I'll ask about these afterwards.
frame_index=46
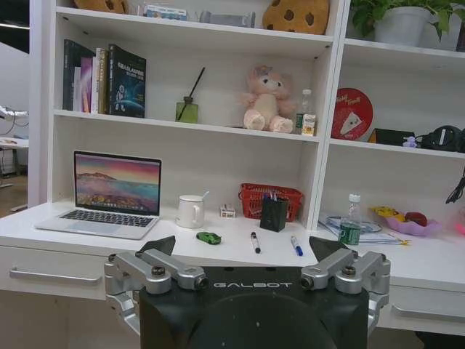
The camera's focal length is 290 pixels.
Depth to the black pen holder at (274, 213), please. 0.993 m
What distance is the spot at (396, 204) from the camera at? 1.290 m
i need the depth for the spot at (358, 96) 1.152 m
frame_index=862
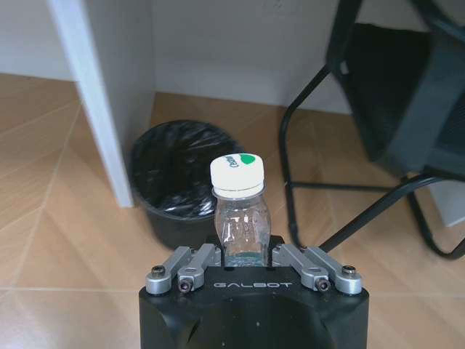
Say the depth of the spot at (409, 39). 0.695 m
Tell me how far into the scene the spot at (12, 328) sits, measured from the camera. 0.615 m
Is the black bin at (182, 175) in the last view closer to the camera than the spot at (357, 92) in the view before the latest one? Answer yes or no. yes
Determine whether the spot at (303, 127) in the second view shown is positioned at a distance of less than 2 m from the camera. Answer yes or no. yes
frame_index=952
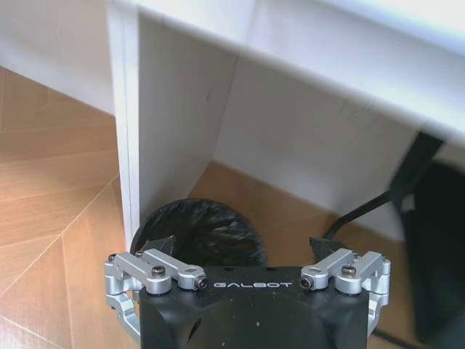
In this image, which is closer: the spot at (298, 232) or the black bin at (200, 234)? the black bin at (200, 234)
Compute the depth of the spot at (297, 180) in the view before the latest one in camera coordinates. 1.001 m
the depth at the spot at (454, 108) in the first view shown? 1.228 m
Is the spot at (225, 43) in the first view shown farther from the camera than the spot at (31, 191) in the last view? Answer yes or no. yes
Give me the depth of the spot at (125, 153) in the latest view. 0.455 m
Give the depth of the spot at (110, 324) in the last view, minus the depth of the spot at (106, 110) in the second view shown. 0.171 m
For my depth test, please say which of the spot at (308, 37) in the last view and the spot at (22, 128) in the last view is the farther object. the spot at (22, 128) in the last view
